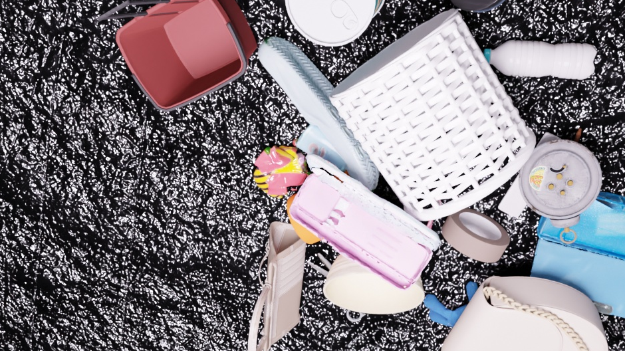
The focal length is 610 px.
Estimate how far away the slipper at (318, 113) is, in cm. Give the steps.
Edges: (268, 38), (377, 183)
True span across the view ≈ 24.6 cm
Span in the image = sqrt((377 - 268)^2 + (183 - 38)^2) = 181 px
Depth = focal length * true span / span in the image = 610 * 24.6 / 181 = 82.9 cm
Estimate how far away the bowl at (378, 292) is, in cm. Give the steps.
Edges: (326, 275), (421, 303)
True span across the view ≈ 15.0 cm
Span in the image = sqrt((421 - 326)^2 + (303 - 275)^2) = 99 px
Depth = focal length * true span / span in the image = 610 * 15.0 / 99 = 92.4 cm
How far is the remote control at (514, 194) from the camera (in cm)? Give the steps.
Edges: (557, 136), (507, 214)
True span across the view ≈ 13.2 cm
Span in the image = sqrt((557 - 507)^2 + (214 - 136)^2) = 93 px
Depth = focal length * true span / span in the image = 610 * 13.2 / 93 = 86.6 cm
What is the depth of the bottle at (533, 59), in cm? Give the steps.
Edges: (484, 54), (594, 59)
True span across the view ≈ 14.1 cm
Span in the image = sqrt((594 - 484)^2 + (59 - 54)^2) = 110 px
Depth = focal length * true span / span in the image = 610 * 14.1 / 110 = 78.2 cm
